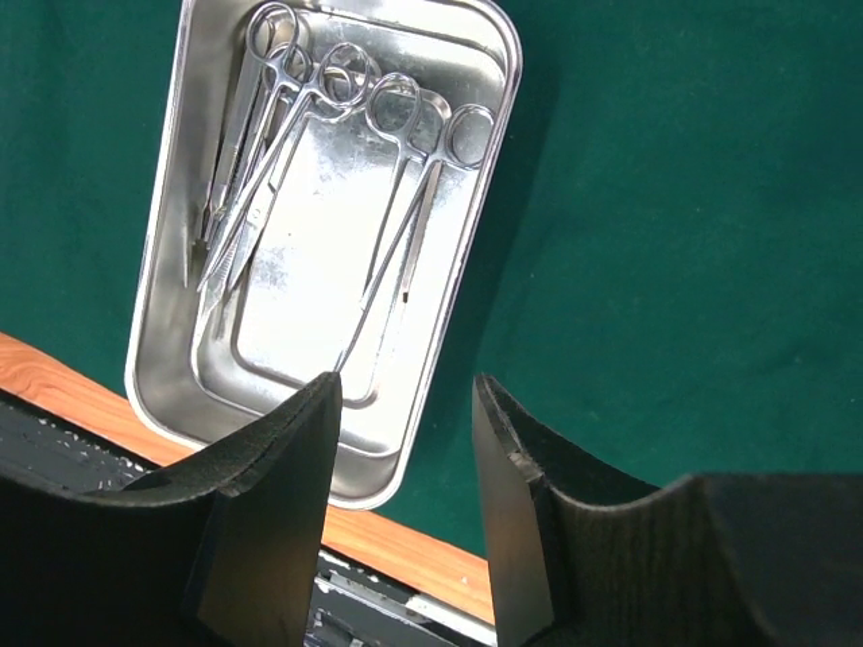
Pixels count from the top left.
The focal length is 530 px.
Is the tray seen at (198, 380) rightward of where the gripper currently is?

nope

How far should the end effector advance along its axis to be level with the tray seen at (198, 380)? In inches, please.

3.7

